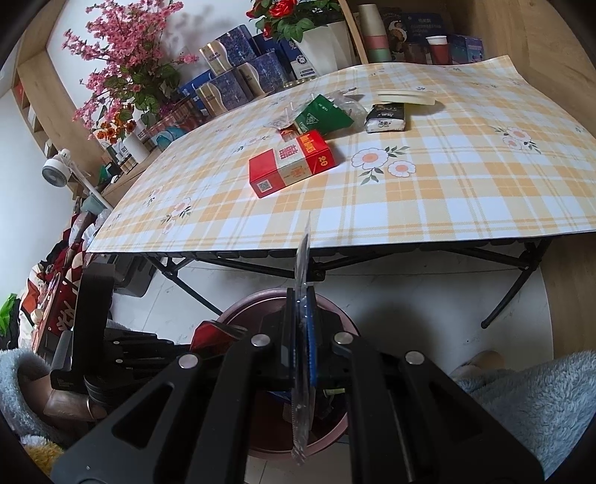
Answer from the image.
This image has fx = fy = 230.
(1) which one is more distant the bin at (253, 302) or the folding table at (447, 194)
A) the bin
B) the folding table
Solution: A) the bin
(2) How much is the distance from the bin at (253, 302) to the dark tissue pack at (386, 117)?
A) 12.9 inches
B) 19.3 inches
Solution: A) 12.9 inches
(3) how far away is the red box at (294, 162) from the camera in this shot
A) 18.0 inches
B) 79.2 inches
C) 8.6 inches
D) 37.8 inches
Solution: C) 8.6 inches
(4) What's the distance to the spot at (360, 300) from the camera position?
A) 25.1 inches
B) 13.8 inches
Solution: A) 25.1 inches
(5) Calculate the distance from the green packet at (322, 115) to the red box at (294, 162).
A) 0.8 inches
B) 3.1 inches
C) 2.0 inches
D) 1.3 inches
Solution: B) 3.1 inches
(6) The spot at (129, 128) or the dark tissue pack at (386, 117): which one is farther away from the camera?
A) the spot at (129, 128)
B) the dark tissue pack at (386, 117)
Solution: A) the spot at (129, 128)
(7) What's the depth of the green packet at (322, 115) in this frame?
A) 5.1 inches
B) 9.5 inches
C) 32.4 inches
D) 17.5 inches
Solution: B) 9.5 inches
